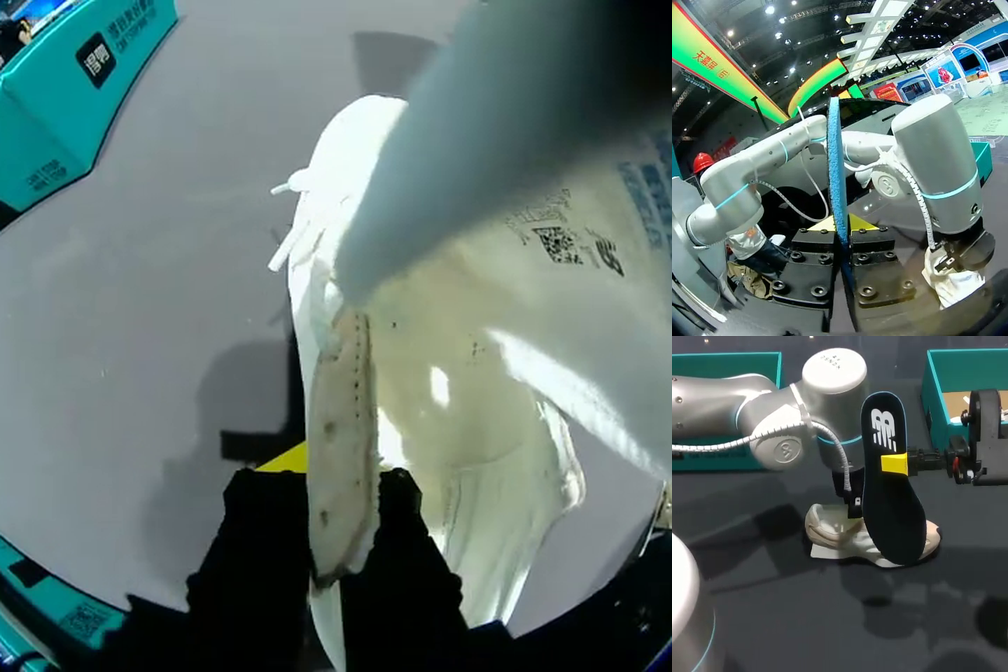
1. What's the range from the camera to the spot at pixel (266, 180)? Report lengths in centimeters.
16.5 cm
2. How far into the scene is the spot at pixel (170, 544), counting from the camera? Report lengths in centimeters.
13.6 cm
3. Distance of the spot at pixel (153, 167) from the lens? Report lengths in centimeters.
16.4 cm
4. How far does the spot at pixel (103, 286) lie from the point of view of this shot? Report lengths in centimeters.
15.3 cm
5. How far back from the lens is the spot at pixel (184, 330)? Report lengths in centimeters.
15.2 cm
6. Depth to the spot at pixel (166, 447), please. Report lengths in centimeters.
14.4 cm
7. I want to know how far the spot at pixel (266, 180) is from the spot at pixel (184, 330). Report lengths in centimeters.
10.5 cm
